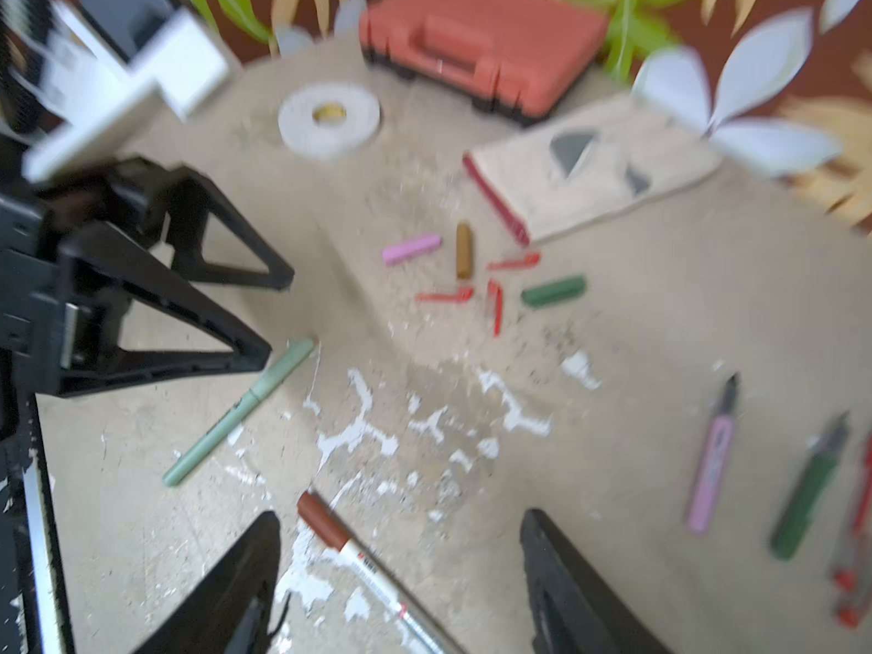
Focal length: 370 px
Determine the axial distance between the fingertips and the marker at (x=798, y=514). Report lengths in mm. 102 mm from the fingertips.
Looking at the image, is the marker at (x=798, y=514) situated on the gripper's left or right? Right, judging by the image.
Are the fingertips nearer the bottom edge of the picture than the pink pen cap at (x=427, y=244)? Yes.
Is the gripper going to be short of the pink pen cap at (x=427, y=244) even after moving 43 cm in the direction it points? no
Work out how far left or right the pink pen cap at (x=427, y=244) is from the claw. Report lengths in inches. Best guess: 1.0 in to the right.
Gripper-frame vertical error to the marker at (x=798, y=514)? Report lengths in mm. Shift 123 mm down.
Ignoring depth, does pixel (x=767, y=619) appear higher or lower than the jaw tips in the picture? Pixel (x=767, y=619) is lower in the picture.
